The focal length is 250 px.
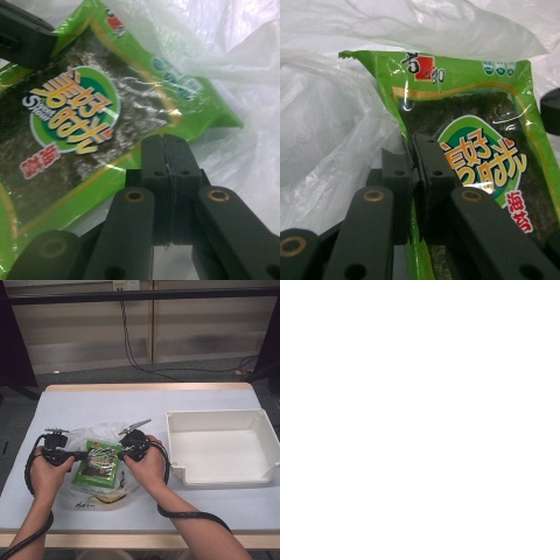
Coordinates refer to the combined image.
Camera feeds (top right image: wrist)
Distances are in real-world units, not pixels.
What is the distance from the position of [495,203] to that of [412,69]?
67 mm

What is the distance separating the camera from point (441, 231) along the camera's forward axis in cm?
7.7

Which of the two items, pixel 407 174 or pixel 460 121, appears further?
pixel 460 121

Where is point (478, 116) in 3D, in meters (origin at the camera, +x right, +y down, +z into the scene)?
(0.028, -0.011, 0.126)

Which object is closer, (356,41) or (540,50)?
(356,41)

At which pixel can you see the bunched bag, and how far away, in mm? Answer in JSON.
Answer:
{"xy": [281, 146], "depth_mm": 116}

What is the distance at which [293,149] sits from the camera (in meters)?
0.117

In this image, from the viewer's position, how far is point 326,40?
14.6cm

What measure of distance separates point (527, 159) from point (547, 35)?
0.560 ft

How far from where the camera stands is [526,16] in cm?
24.8

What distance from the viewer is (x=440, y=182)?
7.2 centimetres

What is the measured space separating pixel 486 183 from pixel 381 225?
0.067 m

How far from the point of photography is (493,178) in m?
0.117

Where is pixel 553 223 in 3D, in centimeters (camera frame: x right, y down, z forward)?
(6.0, 3.8, 12.5)

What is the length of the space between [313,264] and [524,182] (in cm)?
10.3

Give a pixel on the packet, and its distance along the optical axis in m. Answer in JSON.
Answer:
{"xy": [487, 146], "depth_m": 0.121}

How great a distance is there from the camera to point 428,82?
0.377 feet

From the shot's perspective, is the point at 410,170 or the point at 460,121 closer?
the point at 410,170

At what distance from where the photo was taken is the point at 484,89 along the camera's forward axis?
0.134m
